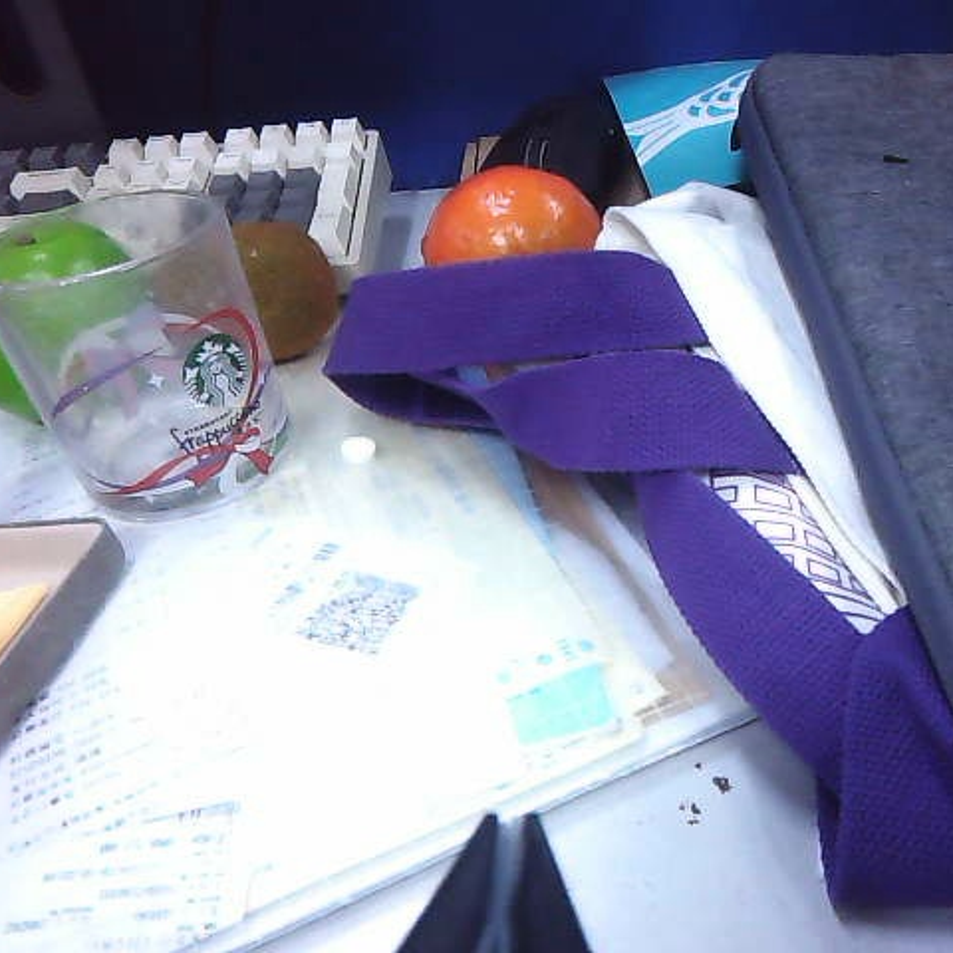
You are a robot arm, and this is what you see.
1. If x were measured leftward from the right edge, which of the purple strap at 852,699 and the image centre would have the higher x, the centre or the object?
the centre
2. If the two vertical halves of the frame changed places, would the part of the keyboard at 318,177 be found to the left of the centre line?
no
